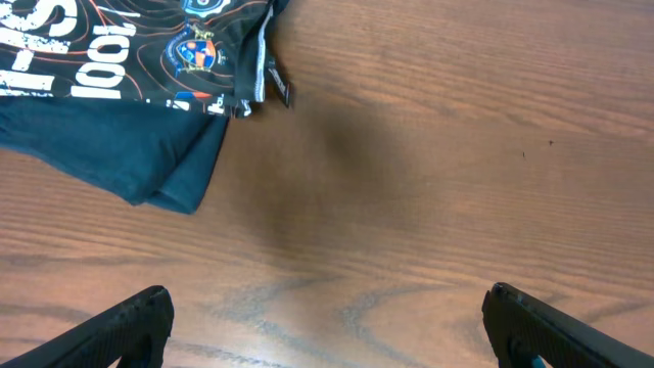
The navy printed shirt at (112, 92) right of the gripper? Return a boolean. false
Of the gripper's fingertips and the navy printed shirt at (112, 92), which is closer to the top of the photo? the navy printed shirt at (112, 92)
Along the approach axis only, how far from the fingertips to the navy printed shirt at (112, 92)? about 177 mm
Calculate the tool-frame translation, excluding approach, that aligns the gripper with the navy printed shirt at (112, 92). left 160 mm / up 26 mm
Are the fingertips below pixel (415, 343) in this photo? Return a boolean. false
